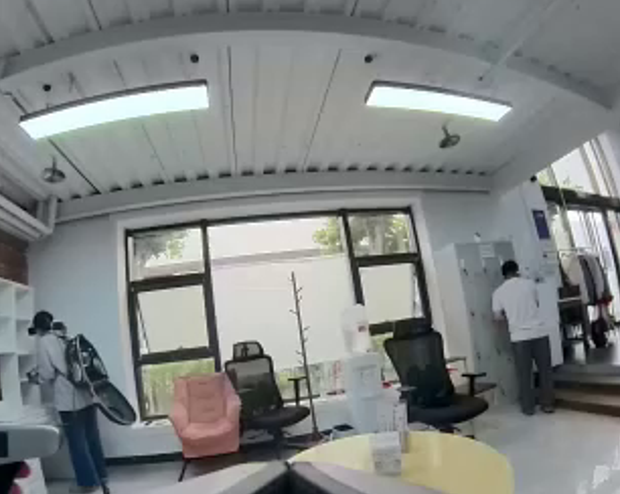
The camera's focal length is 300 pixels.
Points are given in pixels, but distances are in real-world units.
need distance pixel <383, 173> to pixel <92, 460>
Approx. 424.2 cm.
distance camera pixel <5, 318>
Approx. 198.8 cm.
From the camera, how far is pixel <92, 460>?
Approx. 177.0 cm.
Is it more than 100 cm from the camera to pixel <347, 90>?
Yes.
